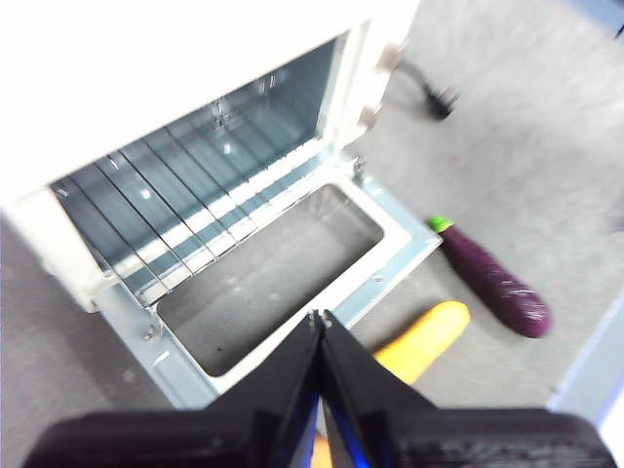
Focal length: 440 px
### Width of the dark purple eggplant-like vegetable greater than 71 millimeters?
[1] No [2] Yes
1

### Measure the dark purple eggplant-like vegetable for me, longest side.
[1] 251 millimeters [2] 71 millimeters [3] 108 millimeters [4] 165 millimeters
4

